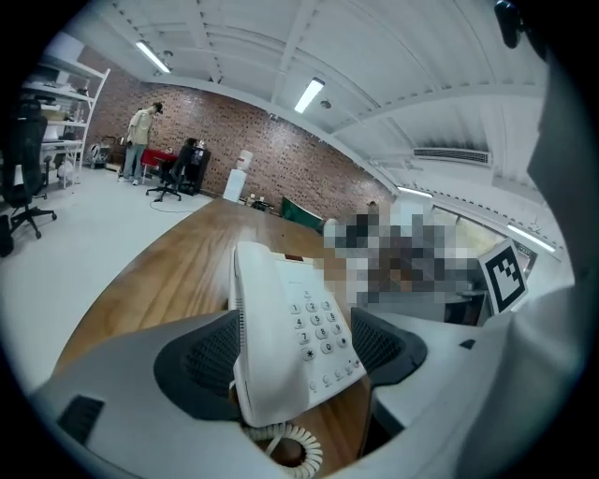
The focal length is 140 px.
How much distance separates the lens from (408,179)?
344.1 cm

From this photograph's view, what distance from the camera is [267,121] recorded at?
264.3 centimetres

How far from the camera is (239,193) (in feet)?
9.206

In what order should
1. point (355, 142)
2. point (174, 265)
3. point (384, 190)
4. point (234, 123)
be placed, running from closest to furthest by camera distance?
1. point (174, 265)
2. point (234, 123)
3. point (355, 142)
4. point (384, 190)

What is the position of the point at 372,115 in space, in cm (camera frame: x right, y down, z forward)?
(122.3, -203.6, 176.2)

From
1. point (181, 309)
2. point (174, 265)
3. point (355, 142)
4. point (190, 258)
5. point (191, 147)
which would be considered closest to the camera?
point (181, 309)

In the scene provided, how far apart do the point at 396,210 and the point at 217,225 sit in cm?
545.4

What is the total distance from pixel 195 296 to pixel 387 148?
156.06 inches

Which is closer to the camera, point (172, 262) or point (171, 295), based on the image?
point (171, 295)

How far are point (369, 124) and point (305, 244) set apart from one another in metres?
3.073

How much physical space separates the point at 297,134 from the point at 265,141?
78.0 cm

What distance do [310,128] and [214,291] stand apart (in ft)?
12.644

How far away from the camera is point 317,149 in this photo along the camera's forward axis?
3200mm

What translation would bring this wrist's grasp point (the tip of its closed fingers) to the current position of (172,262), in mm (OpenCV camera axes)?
(-224, -10, 84)

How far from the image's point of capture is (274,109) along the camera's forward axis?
8.341 feet

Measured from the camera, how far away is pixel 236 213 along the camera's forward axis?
1.864ft

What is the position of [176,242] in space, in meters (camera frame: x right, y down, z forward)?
(-0.251, 0.011, 0.237)

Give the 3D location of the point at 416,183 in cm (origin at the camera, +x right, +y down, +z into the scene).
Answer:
(359.8, -164.4, 345.1)

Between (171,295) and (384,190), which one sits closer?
(171,295)

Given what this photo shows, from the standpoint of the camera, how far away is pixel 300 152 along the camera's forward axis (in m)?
3.144

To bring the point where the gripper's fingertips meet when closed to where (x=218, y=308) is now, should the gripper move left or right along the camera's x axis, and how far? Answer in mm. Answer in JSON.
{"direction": "left", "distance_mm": 123}

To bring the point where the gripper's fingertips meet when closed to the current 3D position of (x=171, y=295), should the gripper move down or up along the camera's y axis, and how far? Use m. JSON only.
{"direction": "down", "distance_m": 0.027}

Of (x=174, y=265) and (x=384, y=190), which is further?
(x=384, y=190)

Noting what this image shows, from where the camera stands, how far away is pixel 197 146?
2.210m

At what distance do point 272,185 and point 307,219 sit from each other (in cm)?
118.5

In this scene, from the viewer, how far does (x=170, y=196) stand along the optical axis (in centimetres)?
198.3

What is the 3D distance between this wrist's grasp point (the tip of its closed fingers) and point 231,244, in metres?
0.296
